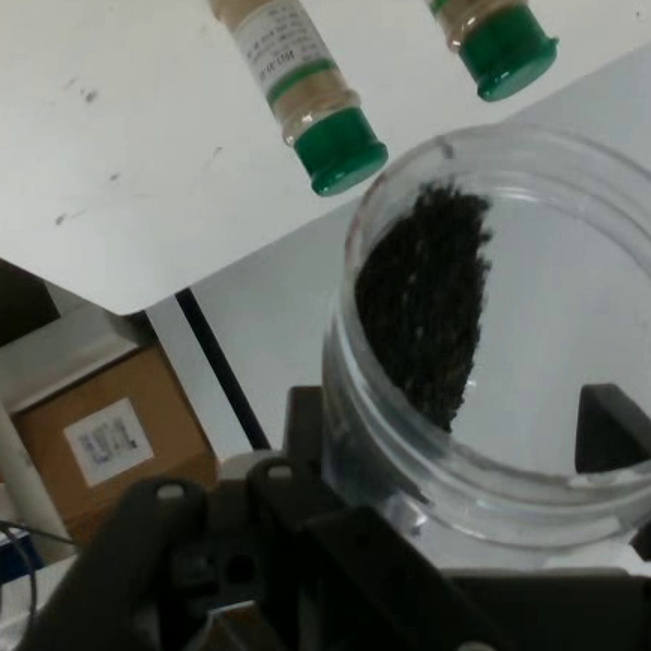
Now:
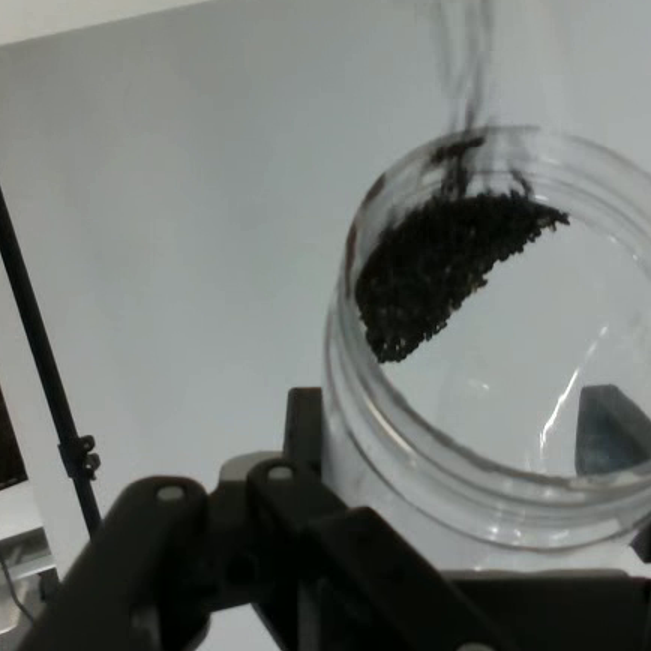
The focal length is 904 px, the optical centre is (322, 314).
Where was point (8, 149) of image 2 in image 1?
[240, 353]
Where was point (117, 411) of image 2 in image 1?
hidden
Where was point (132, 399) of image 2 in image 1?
hidden
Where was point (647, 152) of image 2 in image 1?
out of view
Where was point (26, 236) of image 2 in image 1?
[269, 427]
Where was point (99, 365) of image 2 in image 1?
hidden
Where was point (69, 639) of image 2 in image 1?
on the gripper
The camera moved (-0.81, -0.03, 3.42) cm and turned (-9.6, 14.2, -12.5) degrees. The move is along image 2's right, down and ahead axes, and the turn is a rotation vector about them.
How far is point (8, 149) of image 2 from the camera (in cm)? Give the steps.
Same point in image 1: (240, 353)
Lens distortion: small
With the camera's turn undone = (240, 353) rotated by (9.6, -14.2, 12.5) degrees = (14, 154)
Parallax in x = 14 - 8 = 6 px, too small to triangulate
Depth by eye ~ 103.9 cm
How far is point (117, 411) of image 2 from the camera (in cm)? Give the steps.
Same point in image 1: hidden, so can't triangulate
Depth by eye ~ 107.9 cm
